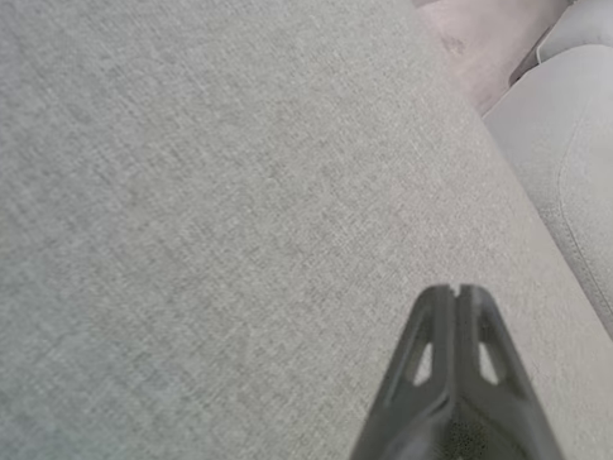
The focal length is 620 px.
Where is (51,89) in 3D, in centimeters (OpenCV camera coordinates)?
(-5.6, -3.2, 15.6)

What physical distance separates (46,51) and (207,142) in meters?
0.043

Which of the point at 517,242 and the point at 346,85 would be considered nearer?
the point at 346,85

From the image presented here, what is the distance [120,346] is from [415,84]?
21.5 cm

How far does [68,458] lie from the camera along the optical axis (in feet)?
0.412

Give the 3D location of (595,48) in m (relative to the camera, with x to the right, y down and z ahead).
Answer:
(0.660, -0.425, 1.339)

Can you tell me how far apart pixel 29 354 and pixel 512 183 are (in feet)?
1.031

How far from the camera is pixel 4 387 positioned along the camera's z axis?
0.407 feet

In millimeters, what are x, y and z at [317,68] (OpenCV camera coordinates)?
(5, -61, 240)

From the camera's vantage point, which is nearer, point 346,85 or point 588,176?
point 346,85

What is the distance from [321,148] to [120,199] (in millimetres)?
80

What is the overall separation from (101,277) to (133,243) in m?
0.012

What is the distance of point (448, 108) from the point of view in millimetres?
331

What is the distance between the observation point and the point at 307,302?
182 mm

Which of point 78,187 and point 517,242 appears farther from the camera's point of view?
point 517,242

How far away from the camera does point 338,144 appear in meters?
0.227

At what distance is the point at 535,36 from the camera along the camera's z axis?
2.219m

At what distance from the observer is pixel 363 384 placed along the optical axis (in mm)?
183

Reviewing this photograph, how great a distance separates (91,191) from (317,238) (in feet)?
0.224

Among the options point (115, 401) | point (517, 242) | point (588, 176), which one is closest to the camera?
point (115, 401)

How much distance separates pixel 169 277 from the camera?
0.155 meters

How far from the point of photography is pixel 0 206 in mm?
137

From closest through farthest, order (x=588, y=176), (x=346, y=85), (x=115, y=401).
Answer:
(x=115, y=401) → (x=346, y=85) → (x=588, y=176)
